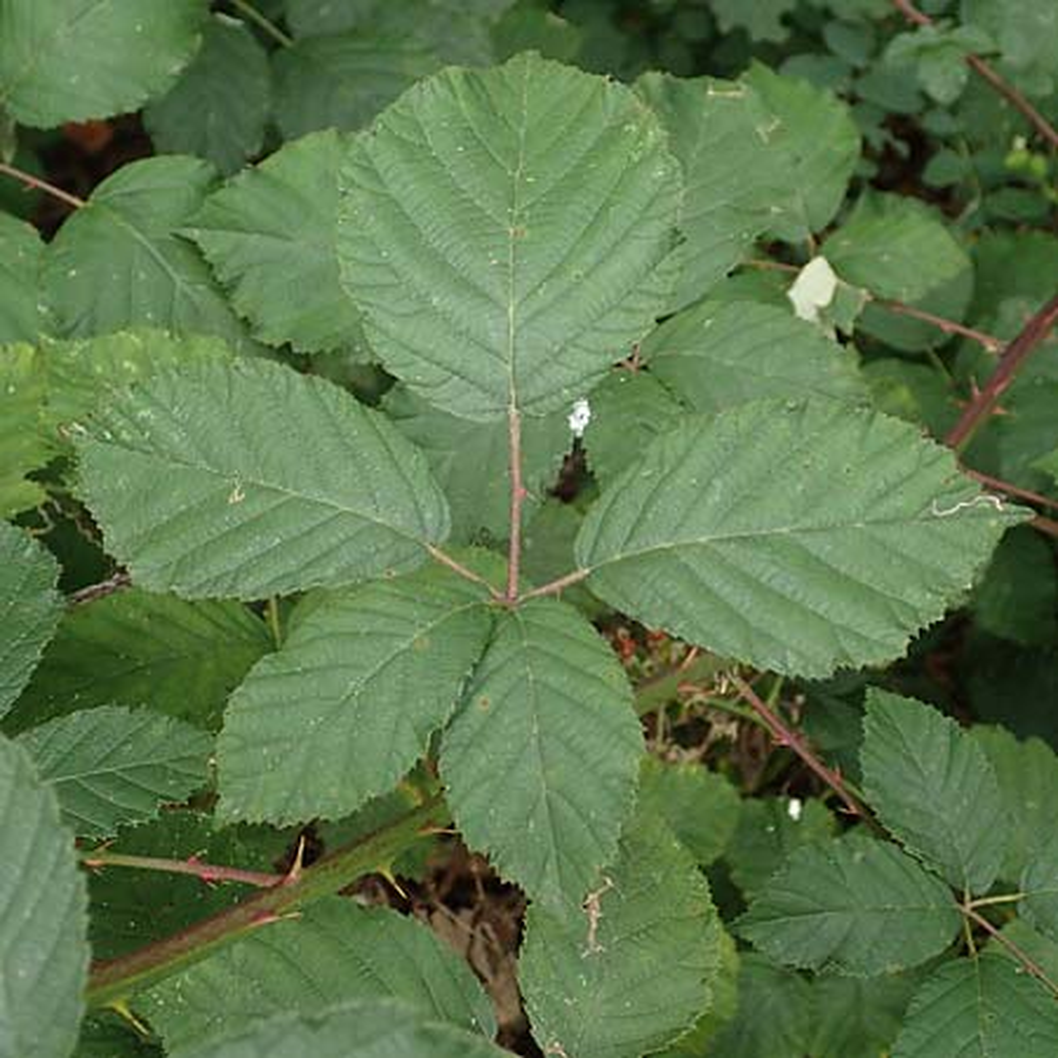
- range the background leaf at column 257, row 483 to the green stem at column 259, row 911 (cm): 9.1
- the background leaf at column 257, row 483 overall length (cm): 7.8
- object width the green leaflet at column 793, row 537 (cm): 5.6
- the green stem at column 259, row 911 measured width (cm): 0.7
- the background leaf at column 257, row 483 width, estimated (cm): 4.9
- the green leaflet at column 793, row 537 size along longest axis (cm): 9.3
